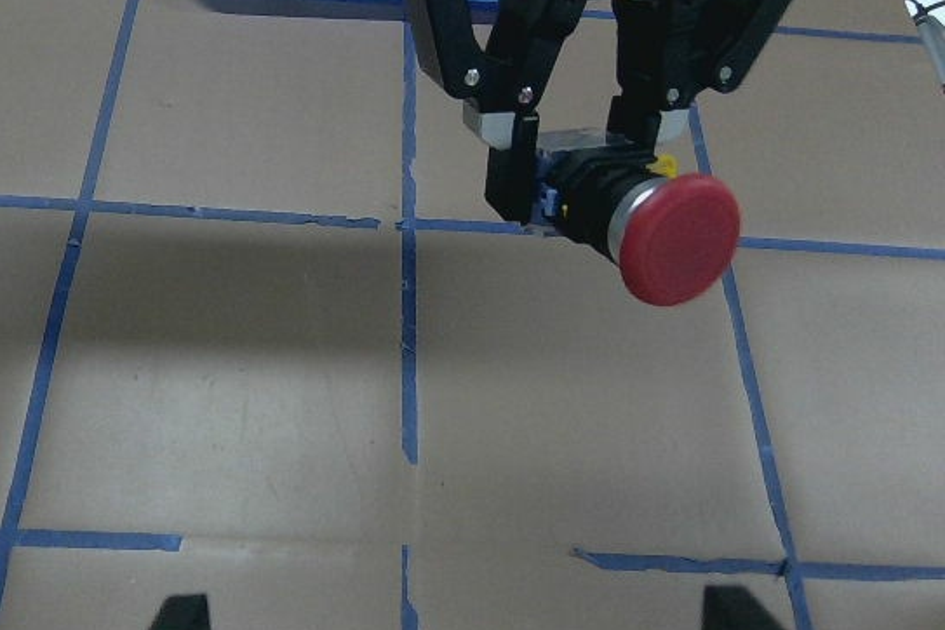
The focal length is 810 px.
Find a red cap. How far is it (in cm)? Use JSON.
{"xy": [684, 232], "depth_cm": 27.6}
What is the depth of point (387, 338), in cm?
55.0
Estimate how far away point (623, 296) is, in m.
0.59
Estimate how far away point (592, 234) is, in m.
0.29
